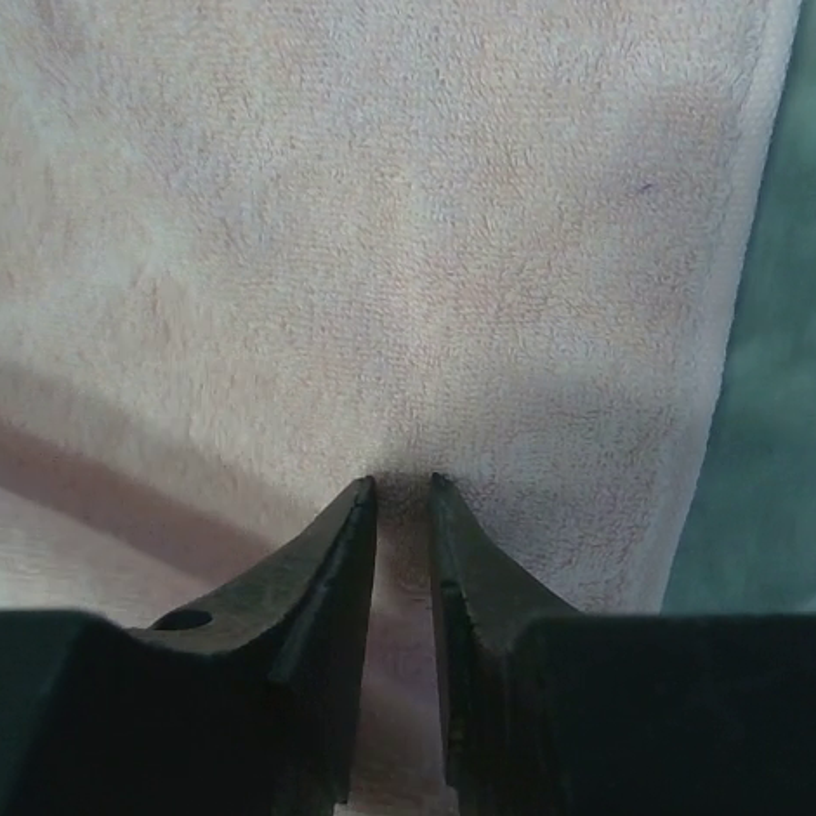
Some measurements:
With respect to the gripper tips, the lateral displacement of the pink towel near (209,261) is 3.9 centimeters to the left.
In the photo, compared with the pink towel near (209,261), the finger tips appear lower.
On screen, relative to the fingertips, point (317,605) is lower.
